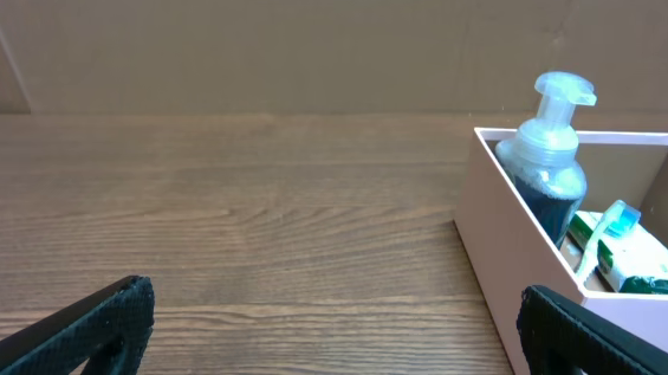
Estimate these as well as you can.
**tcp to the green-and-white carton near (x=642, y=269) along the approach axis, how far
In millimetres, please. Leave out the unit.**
160

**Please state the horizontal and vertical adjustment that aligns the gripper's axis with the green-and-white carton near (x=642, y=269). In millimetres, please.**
right 239, down 132

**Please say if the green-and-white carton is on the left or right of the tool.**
right

